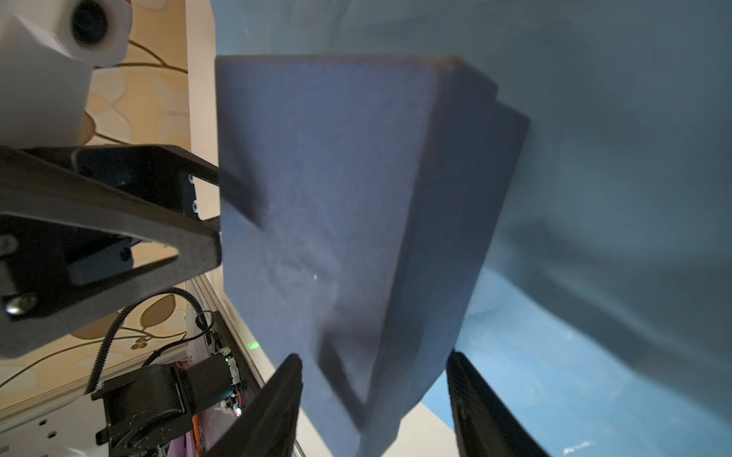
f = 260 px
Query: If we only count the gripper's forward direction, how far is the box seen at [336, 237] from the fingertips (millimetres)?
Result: The box seen at [336, 237] is 5 millimetres ahead.
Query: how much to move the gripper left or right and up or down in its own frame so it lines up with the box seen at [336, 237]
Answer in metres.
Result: Move 0.011 metres left and 0.050 metres up.
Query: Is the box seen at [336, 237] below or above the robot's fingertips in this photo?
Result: The box seen at [336, 237] appears above the robot's fingertips in the photo.
